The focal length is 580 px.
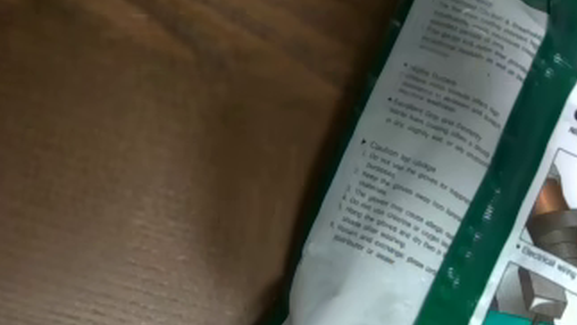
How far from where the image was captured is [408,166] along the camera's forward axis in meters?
0.20

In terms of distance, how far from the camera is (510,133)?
201 millimetres

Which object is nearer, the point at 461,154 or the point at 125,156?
the point at 461,154

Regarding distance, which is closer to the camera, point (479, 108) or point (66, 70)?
point (479, 108)

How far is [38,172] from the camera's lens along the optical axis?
0.22 metres

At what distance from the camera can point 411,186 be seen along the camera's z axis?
0.639 ft

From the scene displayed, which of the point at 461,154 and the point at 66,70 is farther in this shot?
the point at 66,70

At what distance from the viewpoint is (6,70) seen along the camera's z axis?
22.2 cm

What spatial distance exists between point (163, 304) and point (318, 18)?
0.12m

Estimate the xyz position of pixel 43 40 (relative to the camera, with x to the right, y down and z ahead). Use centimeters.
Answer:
(-8.6, -4.3, 22.5)

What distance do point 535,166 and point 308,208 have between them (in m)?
0.09

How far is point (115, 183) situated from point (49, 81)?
0.04 metres

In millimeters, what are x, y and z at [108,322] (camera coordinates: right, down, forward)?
(-64, 58, 214)

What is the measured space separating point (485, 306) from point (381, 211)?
5.0 centimetres

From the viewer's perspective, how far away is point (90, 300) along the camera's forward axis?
0.21 meters

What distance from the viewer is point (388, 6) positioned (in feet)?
0.78

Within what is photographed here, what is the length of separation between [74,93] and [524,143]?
0.534ft

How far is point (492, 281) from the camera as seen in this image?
0.19 m

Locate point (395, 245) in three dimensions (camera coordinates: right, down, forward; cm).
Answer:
(3.6, 2.8, 19.0)

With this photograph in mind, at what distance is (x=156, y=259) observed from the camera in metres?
0.22

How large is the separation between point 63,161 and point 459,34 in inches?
5.88
